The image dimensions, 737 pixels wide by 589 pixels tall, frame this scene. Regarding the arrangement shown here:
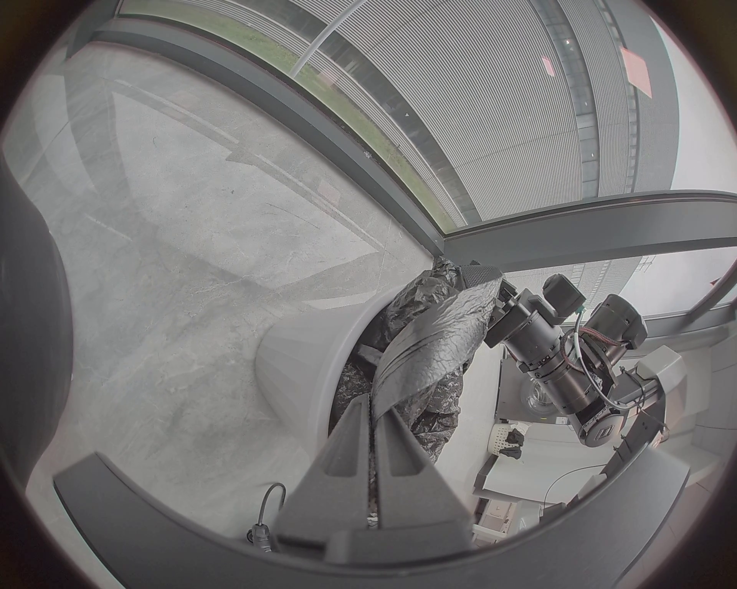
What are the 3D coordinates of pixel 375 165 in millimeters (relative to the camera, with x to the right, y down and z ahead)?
(19, -339, 463)

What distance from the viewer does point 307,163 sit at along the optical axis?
36.9 centimetres

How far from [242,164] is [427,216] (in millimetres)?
557

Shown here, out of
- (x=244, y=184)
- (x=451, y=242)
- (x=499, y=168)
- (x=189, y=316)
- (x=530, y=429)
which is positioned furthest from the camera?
(x=530, y=429)

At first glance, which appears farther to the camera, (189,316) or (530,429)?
(530,429)

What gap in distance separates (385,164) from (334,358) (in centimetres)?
54.7

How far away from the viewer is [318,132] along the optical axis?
345 mm

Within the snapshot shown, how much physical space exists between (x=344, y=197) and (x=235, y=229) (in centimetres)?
26.0

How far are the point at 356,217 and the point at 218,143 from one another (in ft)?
1.078

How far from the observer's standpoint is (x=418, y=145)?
41.9cm

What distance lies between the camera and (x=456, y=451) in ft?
2.962

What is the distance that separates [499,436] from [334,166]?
2.291 m

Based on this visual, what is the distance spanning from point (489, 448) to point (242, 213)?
239.4cm

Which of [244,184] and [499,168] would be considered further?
[499,168]

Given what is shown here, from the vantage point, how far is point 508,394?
155.3 cm

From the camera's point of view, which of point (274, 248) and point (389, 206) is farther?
point (389, 206)

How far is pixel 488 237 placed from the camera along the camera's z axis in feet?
1.966

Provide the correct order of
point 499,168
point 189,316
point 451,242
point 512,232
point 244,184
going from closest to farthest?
point 189,316, point 244,184, point 499,168, point 512,232, point 451,242

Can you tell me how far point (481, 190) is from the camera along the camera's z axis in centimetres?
49.6

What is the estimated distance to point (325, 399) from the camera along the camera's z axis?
0.341 feet

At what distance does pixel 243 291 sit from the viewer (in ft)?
0.914

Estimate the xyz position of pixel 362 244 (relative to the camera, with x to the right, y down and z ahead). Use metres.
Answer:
(-0.014, -0.124, 0.474)

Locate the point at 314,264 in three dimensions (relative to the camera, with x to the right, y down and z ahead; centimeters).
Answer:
(-10.4, -6.0, 37.6)
